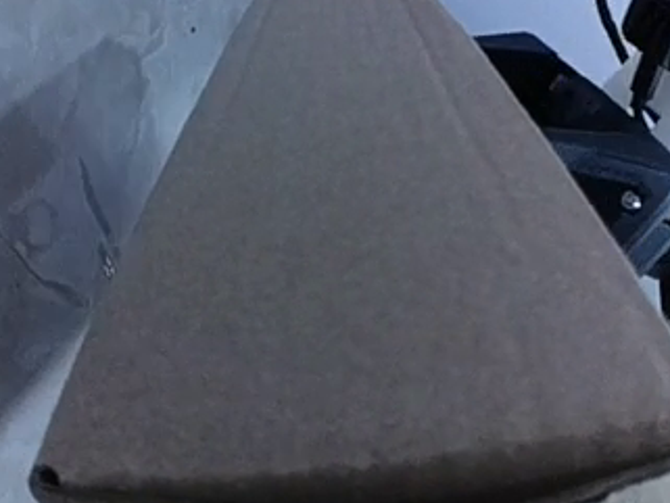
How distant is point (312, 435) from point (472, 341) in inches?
0.65

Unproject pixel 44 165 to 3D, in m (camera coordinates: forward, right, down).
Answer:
(0.201, -0.084, -0.024)

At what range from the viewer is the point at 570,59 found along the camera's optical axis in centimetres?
65.1

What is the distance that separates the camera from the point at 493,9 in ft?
2.126

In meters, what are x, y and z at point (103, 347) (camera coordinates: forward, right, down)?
(0.063, -0.021, 0.009)

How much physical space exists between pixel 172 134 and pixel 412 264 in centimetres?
23.1

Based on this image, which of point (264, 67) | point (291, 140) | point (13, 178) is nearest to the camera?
point (291, 140)

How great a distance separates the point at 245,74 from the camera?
0.130 metres

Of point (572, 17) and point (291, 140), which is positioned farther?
point (572, 17)

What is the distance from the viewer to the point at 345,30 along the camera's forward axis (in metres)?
0.151

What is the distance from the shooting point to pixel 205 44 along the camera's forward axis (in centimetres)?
31.2

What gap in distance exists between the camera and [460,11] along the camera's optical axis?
65.5 centimetres

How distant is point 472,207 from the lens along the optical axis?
0.080 m

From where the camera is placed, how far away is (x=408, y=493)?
0.169 feet

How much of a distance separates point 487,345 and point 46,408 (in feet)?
0.580

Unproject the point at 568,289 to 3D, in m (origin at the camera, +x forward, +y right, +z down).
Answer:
(0.066, 0.022, 0.004)

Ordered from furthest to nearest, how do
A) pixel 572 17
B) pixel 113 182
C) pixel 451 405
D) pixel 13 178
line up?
pixel 572 17 > pixel 113 182 > pixel 13 178 > pixel 451 405

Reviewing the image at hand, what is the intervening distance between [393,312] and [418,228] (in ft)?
0.048

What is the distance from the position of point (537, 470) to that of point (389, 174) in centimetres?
4.6

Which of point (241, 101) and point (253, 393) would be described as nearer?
point (253, 393)

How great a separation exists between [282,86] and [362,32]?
0.036 m

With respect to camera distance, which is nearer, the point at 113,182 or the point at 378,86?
the point at 378,86

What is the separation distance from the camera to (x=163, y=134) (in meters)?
0.278
